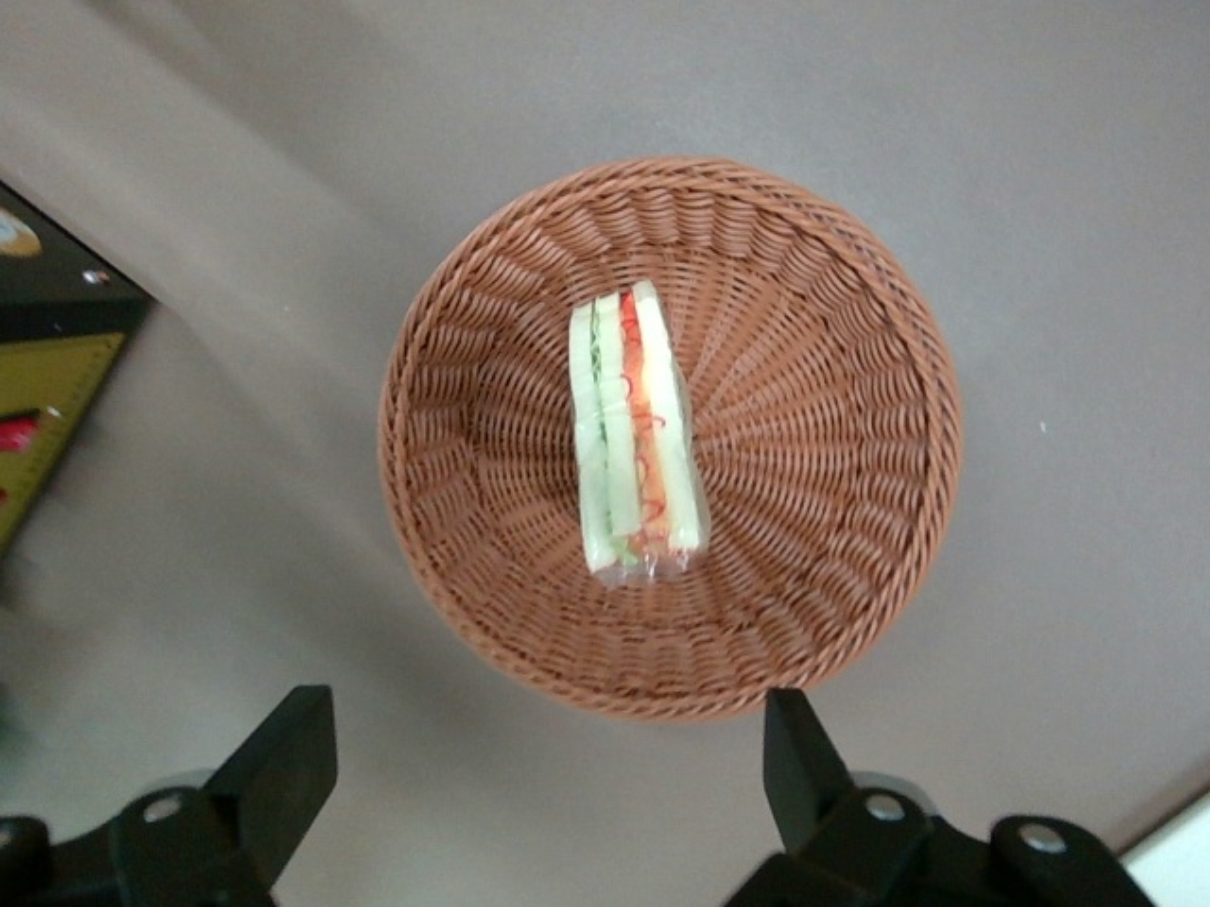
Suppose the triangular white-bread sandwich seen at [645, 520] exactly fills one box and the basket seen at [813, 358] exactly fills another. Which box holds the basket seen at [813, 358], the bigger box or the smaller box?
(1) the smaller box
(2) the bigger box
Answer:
(2)
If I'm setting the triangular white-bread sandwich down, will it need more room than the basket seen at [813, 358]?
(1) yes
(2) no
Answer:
(2)
